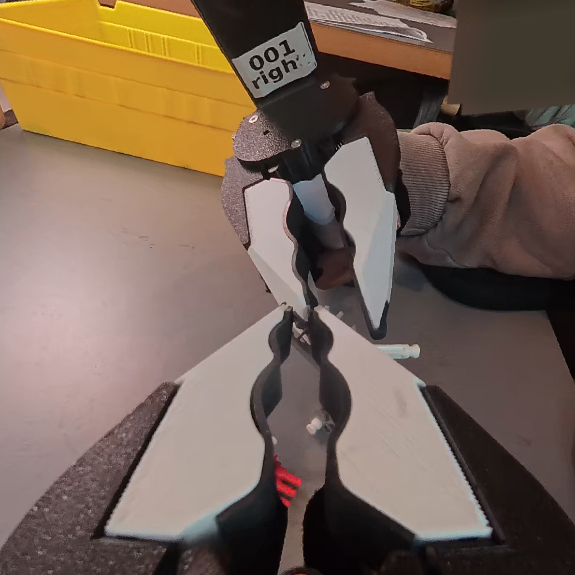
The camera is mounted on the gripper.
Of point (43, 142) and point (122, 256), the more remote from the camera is point (43, 142).
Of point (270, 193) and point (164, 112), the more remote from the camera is point (164, 112).
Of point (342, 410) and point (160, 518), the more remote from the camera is point (342, 410).
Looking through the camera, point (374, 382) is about 9 centimetres away.
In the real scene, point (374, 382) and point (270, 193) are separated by 14 centimetres, point to point.
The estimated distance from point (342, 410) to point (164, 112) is 41 centimetres.
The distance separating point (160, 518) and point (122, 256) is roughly 29 centimetres.
